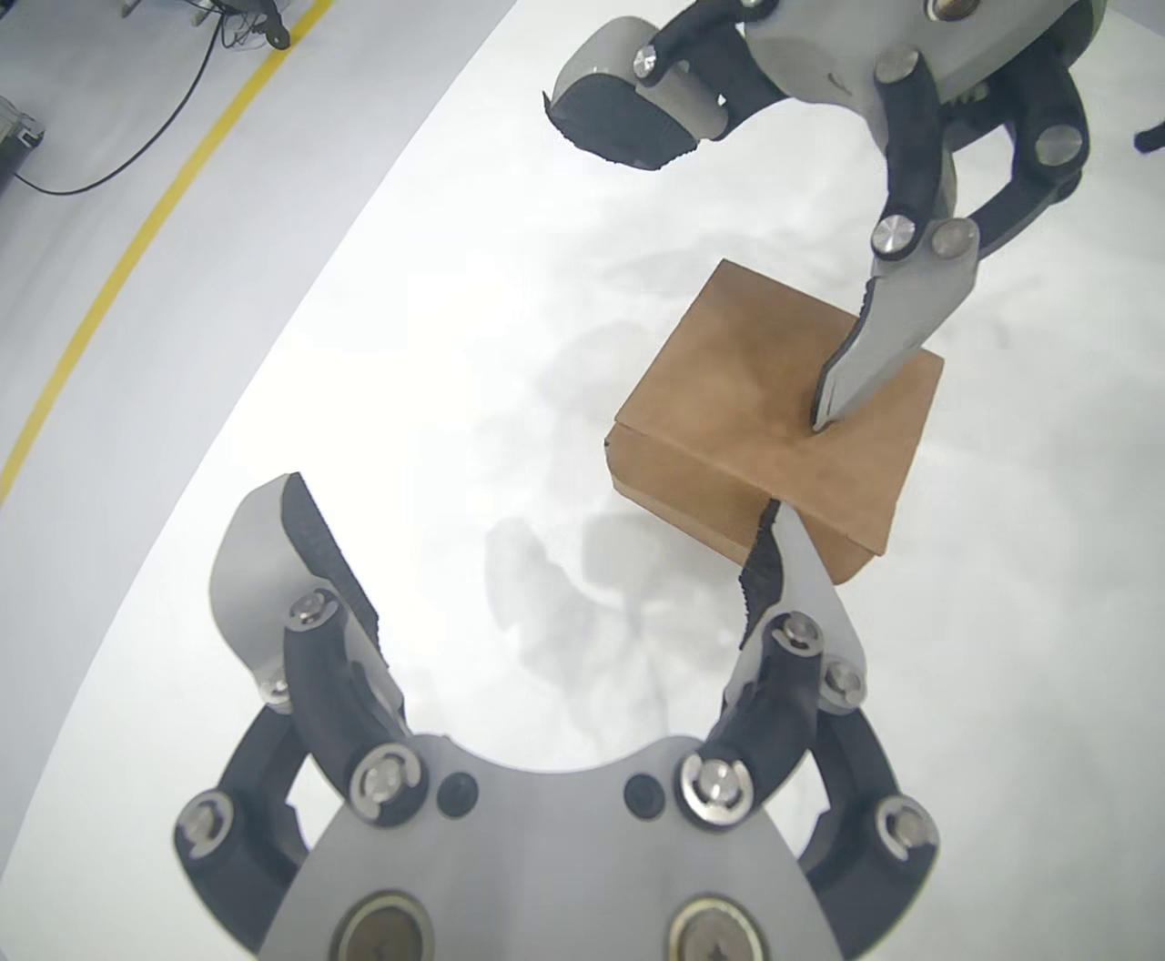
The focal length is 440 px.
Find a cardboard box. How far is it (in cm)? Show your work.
Pixel: (714, 435)
Opposite edges: (648, 370), (900, 489)
Span in pixels = sqrt((900 - 648)**2 + (489 - 370)**2) = 279 px
Physical span ~ 7.7 cm
Depth = focal length * physical span / span in pixels = 440 * 7.7 / 279 = 12.1 cm
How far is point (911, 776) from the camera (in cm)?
18.7
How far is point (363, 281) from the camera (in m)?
0.278
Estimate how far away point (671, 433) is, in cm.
12.6
